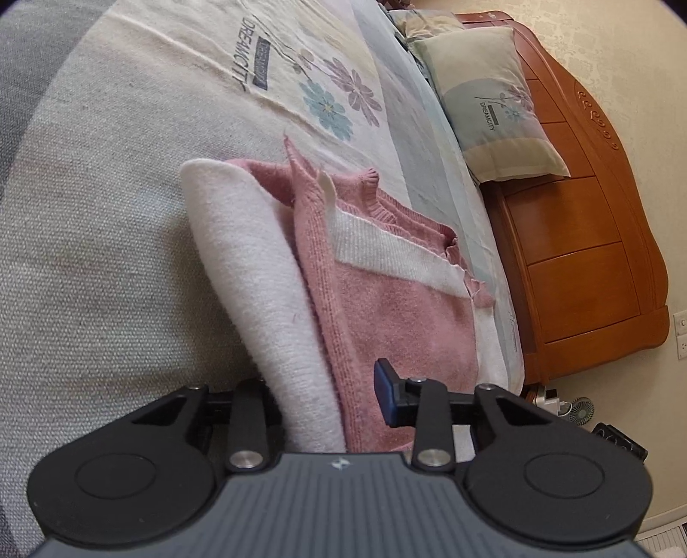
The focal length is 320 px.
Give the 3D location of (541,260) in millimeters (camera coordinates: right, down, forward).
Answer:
(653, -95, 887)

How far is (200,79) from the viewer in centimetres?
13.9

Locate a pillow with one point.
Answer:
(493, 107)

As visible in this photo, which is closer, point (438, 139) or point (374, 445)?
point (374, 445)

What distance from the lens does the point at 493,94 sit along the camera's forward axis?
0.80 metres

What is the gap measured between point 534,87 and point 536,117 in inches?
14.47

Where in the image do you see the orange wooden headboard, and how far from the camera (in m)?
(579, 257), 0.825 m

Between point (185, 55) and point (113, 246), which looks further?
point (185, 55)

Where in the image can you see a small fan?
(581, 409)

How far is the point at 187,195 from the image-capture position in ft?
0.33

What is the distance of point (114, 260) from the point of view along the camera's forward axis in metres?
0.09

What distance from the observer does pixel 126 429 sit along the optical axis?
6.1 cm

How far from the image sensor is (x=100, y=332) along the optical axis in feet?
0.27

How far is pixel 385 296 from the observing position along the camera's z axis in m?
0.21

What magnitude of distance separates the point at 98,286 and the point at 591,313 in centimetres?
111.9

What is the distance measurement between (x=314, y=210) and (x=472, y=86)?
3.396 feet

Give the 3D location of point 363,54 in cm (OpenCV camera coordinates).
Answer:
(3.6, -36.2, 39.5)

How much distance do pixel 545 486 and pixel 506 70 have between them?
47.47 inches

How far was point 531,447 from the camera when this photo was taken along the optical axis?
0.193 ft

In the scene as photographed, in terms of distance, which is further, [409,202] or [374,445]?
[409,202]
